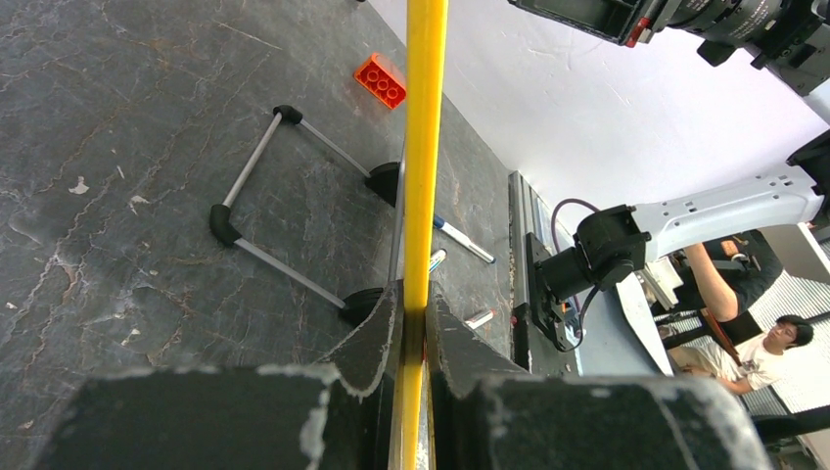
Input: Scanning the gripper right-to-left across the camera view, does it line up with the marker at (456, 237) after or before crossing where it is now?
Output: Before
Input: If this scene were split into depth-ordered layers for compositing, would the layer for the yellow strip at (422, 117) sit above the layer for the marker at (456, 237)?
Output: Yes
Input: If a depth map placed the yellow strip at (422, 117) at the distance where the marker at (456, 237) really is, would the mapped distance for the yellow strip at (422, 117) be too low or too high?
Output: Too high
